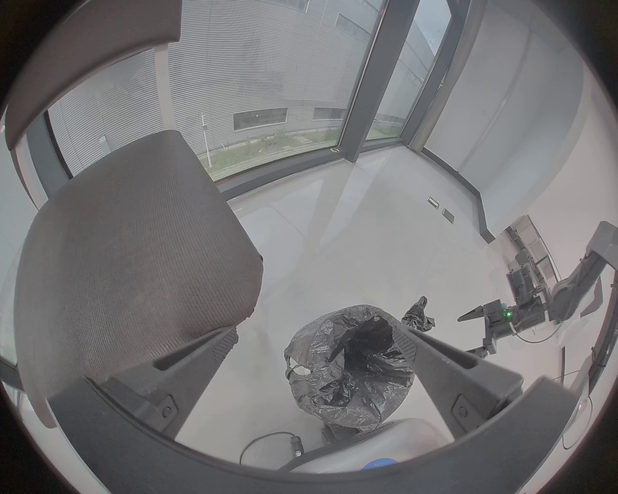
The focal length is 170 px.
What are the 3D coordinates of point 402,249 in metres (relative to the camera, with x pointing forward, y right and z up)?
(0.743, 0.446, -0.004)

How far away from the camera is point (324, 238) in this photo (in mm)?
684

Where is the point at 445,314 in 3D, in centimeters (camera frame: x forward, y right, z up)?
(58.1, 59.6, -29.1)

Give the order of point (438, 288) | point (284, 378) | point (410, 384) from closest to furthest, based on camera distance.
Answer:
point (410, 384) < point (284, 378) < point (438, 288)

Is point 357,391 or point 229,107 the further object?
point 229,107

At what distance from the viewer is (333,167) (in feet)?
3.471

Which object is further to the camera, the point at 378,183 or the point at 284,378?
the point at 378,183

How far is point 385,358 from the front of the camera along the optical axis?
295mm

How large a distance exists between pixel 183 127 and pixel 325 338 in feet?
2.404

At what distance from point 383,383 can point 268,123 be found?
3.179ft

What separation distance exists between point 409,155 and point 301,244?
77.03 inches

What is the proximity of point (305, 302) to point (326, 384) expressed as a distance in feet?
0.997

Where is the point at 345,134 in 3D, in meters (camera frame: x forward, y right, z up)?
(0.995, 0.244, 0.776)

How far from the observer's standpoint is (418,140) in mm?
1698

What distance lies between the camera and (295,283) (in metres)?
0.553

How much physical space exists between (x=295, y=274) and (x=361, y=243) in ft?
1.073

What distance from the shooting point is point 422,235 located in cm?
84.3

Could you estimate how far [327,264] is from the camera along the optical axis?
2.029 ft

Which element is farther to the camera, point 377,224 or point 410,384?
point 377,224

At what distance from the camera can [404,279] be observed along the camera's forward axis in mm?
643

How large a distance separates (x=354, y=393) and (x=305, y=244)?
50.8 centimetres

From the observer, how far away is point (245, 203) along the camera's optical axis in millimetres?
721

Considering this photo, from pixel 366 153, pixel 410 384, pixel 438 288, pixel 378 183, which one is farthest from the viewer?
pixel 366 153
